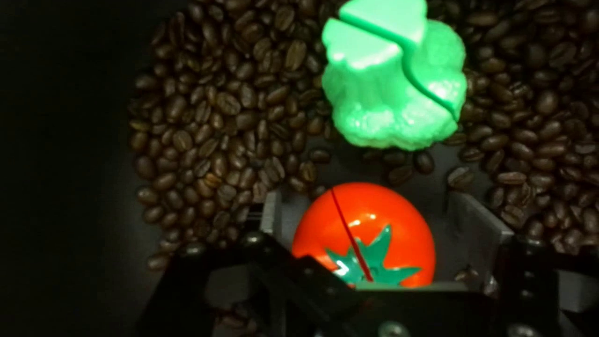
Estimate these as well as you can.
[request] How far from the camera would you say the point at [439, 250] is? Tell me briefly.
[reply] The camera is 17.1 cm from the point at [439, 250].
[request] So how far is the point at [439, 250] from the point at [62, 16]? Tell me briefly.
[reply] It comes to 17.9 cm.
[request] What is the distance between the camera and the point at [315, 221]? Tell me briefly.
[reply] The point at [315, 221] sits about 14.6 cm away.
